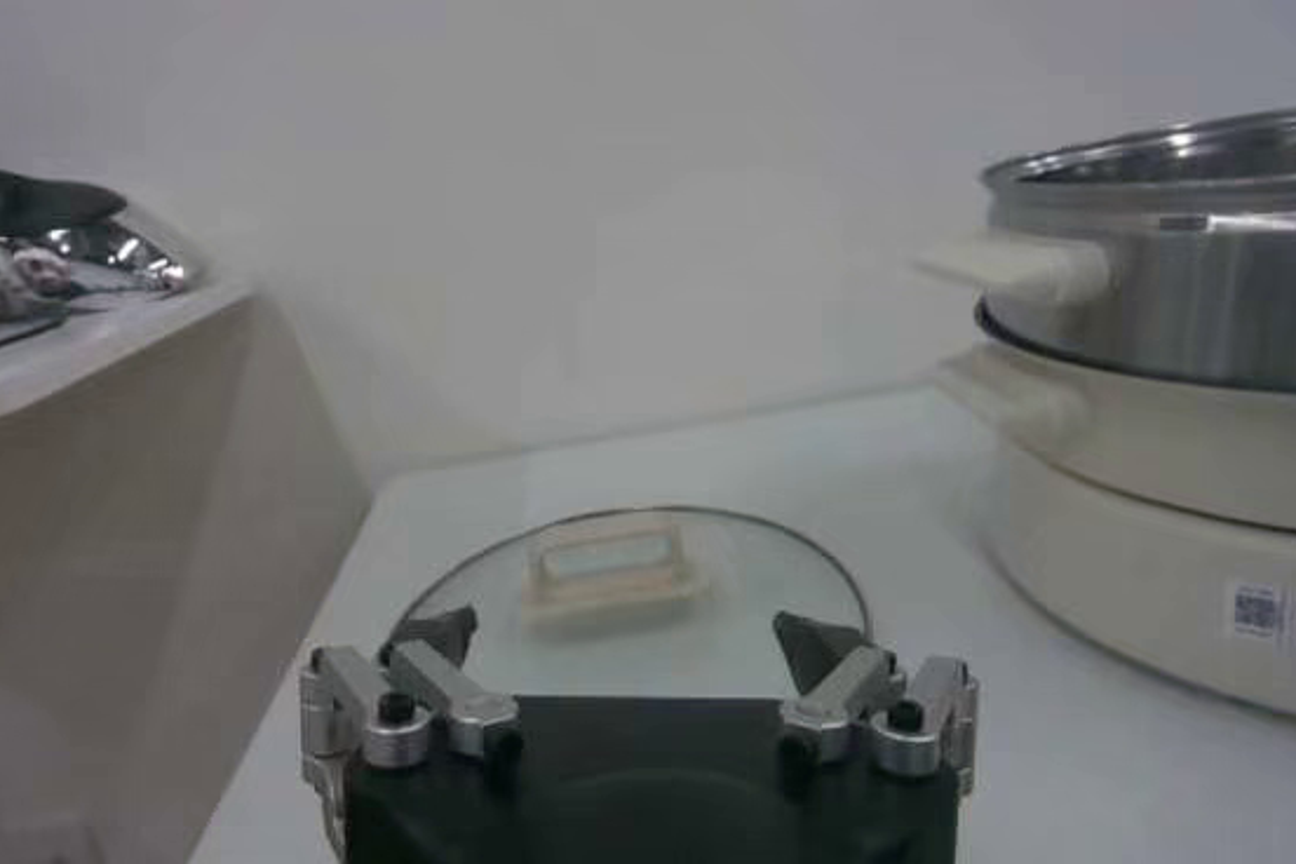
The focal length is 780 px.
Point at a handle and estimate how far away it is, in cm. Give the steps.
Position in the image: (1043, 271)
Edge pixels: (919, 256), (1108, 279)
Apparent size = sqrt((1108 - 919)**2 + (279 - 256)**2) = 190 px
Real size ~ 8.0 cm
Depth = focal length * real size / apparent size = 780 * 8.0 / 190 = 32.8 cm
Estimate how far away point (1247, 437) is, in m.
0.284
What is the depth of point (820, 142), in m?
0.648
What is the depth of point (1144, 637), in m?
0.343
